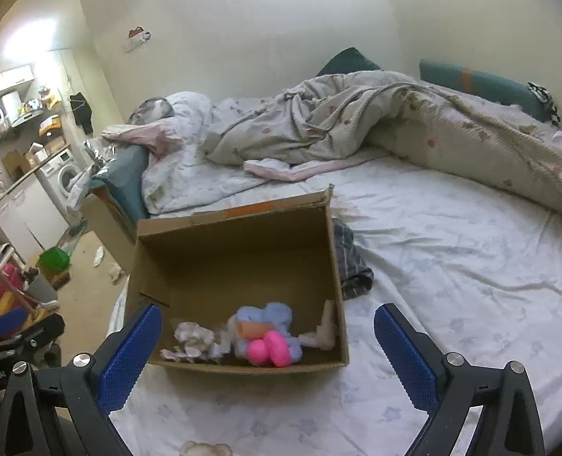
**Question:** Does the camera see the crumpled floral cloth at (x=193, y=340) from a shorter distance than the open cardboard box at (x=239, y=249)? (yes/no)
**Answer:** yes

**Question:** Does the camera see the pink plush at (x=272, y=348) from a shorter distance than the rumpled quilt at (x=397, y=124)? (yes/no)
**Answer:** yes

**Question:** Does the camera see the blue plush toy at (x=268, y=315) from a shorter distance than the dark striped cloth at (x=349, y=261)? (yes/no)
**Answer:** yes

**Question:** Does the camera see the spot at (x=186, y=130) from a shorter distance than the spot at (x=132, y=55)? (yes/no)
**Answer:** yes

